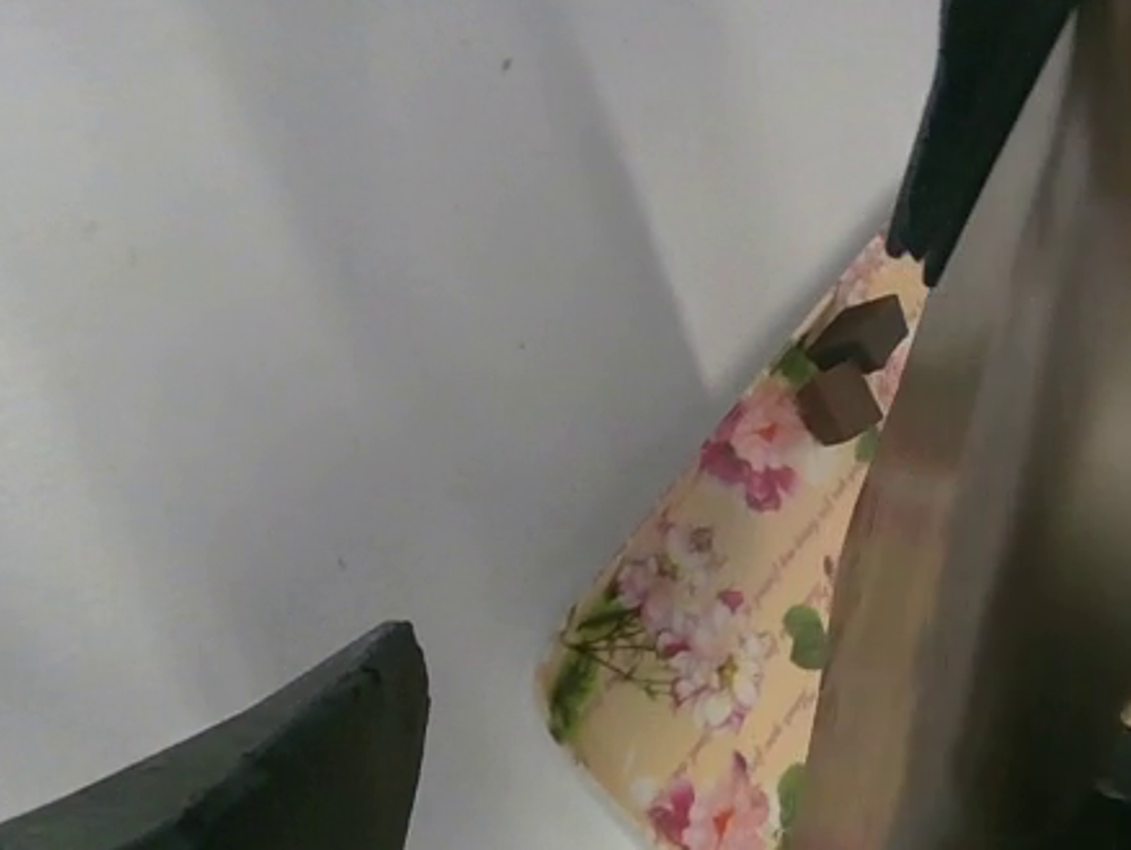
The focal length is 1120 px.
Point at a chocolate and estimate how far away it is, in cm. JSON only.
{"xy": [866, 329], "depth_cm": 37.3}
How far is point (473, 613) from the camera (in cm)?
30.9
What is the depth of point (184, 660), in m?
0.266
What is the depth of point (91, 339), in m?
0.263
